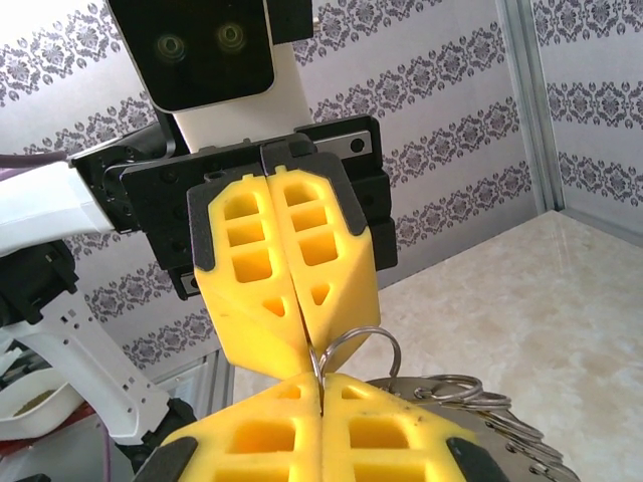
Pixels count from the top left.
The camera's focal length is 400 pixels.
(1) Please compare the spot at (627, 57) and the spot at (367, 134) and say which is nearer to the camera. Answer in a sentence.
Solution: Depth-wise, of the spot at (627, 57) and the spot at (367, 134), the nearer is the spot at (367, 134).
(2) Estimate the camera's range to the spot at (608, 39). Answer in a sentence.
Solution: The camera's distance to the spot at (608, 39) comes out to 55.4 cm.
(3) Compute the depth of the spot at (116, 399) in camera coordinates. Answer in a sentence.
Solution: The scene depth at the spot at (116, 399) is 44.5 cm.
